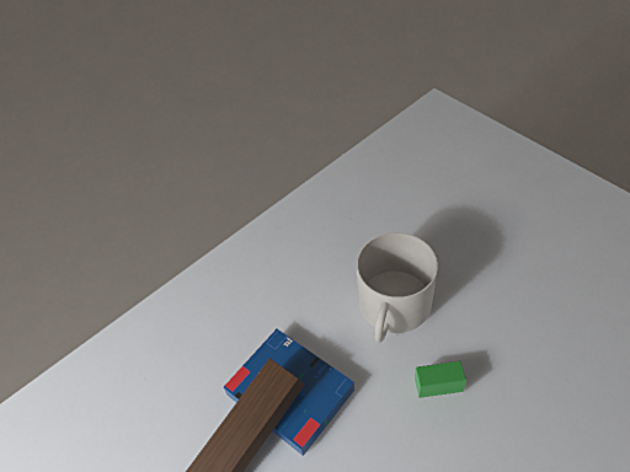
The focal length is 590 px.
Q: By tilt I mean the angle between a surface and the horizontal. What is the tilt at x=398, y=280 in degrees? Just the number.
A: 0
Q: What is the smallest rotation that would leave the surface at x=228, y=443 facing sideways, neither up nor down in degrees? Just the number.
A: 77
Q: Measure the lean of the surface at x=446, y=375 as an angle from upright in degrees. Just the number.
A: 89
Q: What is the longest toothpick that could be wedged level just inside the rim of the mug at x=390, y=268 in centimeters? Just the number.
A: 9
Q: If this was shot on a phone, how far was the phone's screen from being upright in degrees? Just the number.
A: 52
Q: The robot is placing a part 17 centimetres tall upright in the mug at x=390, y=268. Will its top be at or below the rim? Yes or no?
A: No.
